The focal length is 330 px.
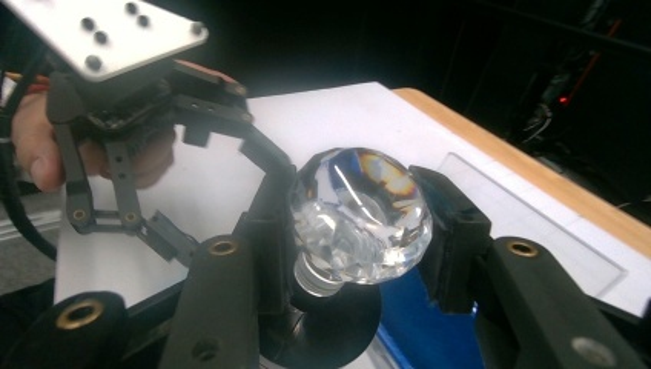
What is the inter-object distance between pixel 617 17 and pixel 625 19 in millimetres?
31

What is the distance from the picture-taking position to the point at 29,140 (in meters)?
0.200

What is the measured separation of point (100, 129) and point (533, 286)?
20.4cm

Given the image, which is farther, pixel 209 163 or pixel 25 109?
pixel 209 163

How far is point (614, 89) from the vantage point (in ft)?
4.977

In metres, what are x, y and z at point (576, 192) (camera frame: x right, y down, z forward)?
(0.340, 0.012, 0.447)

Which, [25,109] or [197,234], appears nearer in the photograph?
[25,109]

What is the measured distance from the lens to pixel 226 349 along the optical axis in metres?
0.046

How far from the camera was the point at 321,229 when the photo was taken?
7.4cm

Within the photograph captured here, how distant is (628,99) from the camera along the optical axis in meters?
1.465

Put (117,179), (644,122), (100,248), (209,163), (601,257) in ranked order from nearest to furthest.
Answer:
(117,179), (601,257), (100,248), (209,163), (644,122)

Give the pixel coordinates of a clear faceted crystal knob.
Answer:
(361, 220)

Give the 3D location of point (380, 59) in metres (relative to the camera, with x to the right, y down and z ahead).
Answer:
(0.218, -0.493, 1.313)

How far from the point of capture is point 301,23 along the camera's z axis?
1018mm

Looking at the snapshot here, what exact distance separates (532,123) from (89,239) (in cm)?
195.4

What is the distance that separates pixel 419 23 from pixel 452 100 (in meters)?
0.365

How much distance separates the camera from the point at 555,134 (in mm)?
1795

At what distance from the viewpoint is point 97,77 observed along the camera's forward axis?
0.140 m
